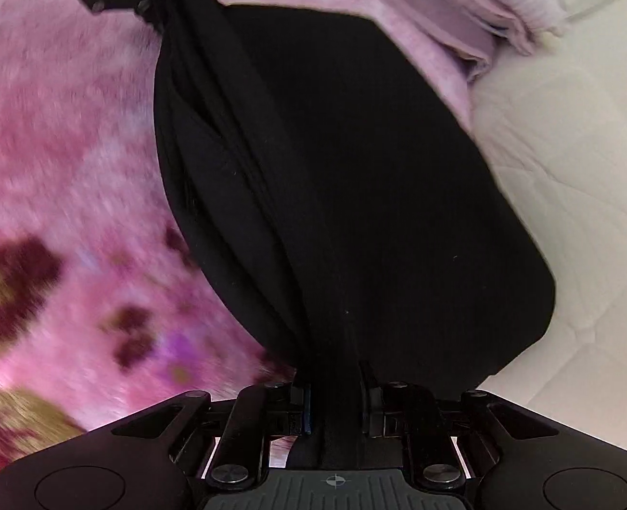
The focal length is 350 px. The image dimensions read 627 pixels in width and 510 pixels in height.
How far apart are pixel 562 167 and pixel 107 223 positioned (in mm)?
439

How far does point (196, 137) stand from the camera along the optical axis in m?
0.126

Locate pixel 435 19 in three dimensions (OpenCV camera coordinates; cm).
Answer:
(23.5, -47.9, 56.8)

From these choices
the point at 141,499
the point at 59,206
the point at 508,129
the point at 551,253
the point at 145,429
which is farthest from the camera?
the point at 508,129

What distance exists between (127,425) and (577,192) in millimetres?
412

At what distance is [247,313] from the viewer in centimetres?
13.0

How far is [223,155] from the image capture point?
0.125m

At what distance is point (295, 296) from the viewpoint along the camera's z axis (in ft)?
0.410

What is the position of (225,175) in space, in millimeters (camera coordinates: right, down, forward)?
(-32, -29, 125)

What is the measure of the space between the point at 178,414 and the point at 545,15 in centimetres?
77.8

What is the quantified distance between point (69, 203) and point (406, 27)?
2.213ft

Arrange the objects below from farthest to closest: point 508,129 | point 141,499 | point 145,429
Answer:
1. point 508,129
2. point 145,429
3. point 141,499

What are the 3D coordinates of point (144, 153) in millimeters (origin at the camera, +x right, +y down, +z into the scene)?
(-107, -65, 201)

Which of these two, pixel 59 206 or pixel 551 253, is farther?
pixel 551 253

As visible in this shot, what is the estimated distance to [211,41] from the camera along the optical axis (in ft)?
0.420

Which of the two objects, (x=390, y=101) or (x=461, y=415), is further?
(x=390, y=101)

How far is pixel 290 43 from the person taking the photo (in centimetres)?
20.9

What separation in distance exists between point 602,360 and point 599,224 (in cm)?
14.1

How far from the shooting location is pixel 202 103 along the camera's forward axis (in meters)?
0.129

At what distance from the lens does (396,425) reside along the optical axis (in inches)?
3.34

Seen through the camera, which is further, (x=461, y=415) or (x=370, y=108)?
(x=370, y=108)

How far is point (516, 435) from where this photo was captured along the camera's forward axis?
0.059m

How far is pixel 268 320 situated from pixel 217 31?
12.6cm
